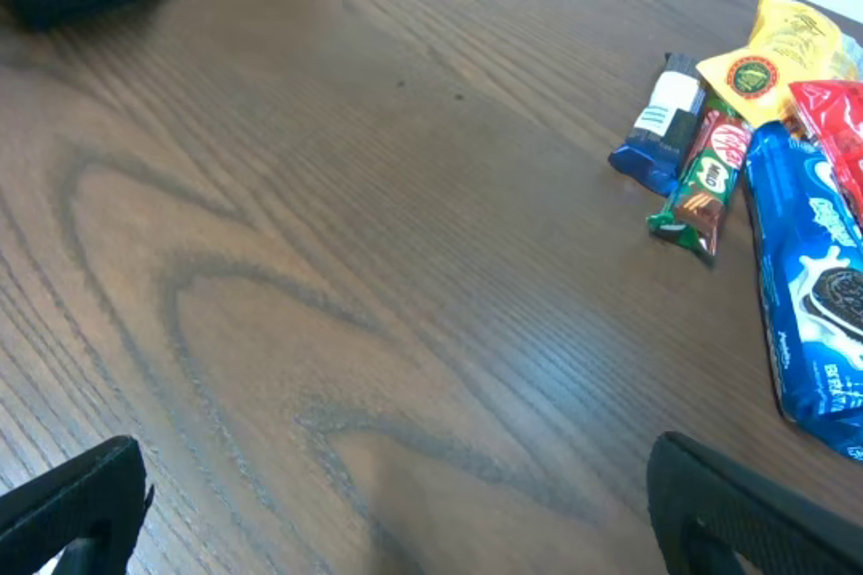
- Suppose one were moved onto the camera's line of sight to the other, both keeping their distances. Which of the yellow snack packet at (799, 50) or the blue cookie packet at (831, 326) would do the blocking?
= the blue cookie packet
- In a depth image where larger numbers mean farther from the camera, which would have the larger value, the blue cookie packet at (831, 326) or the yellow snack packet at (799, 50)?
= the yellow snack packet
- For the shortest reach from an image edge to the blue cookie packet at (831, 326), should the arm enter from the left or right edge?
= right
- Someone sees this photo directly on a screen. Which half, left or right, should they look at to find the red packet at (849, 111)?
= right
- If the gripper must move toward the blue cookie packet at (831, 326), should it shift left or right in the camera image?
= right
